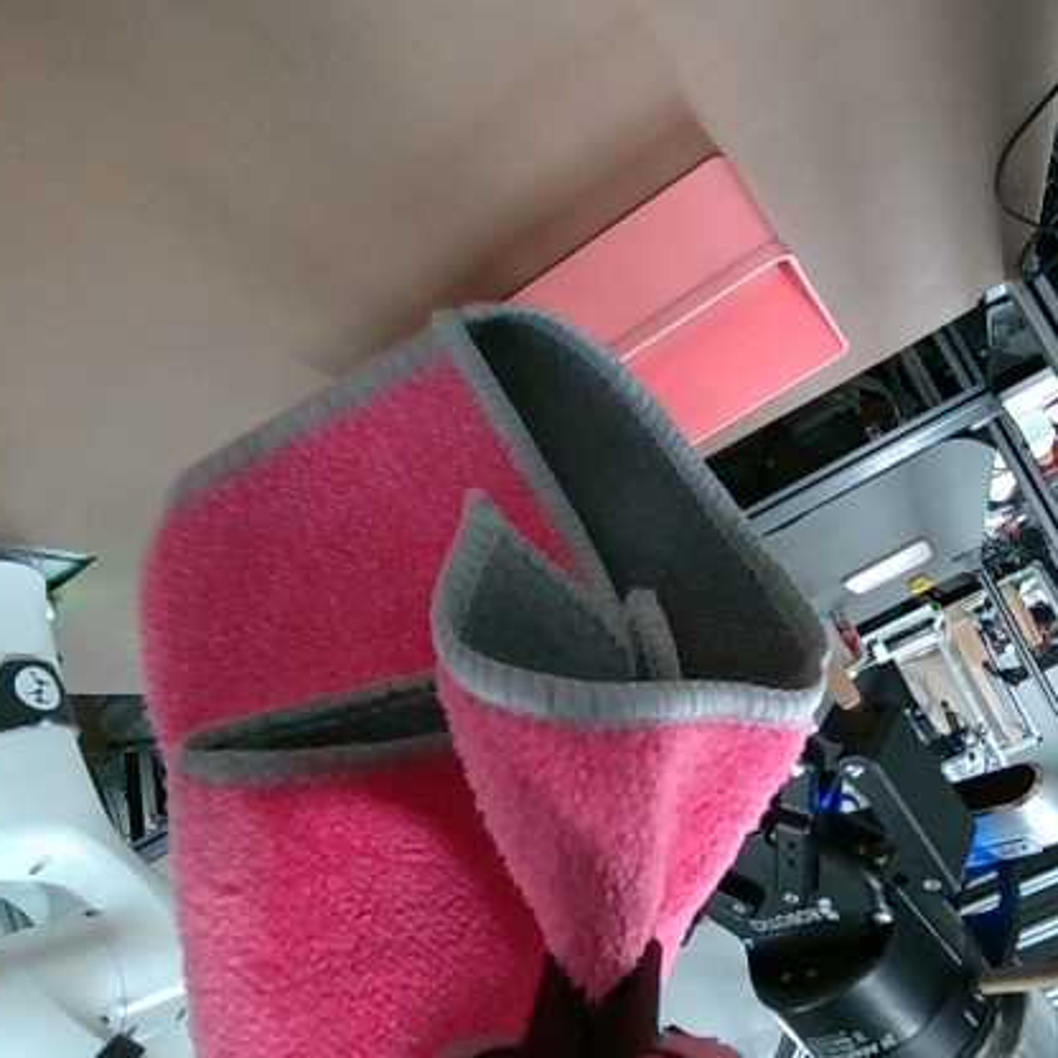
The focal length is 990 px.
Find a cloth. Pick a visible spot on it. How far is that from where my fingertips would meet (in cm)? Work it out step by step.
Where the fingertips would meet: at (602, 994), depth: about 16.4 cm
Cloth: at (484, 662), depth: about 13.0 cm
Forward = object depth - fingertip depth = 13.0 - 16.4 = -3.4 cm
Right of the fingertips: about -1.3 cm
Down from the fingertips: about -5.7 cm
Distance = sqrt(forward^2 + right^2 + down^2) = sqrt((-3.4)^2 + (-1.3)^2 + (-5.7)^2) = 6.8 cm
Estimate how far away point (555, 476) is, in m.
0.172
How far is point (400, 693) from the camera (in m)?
0.159
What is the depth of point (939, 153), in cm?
87.2
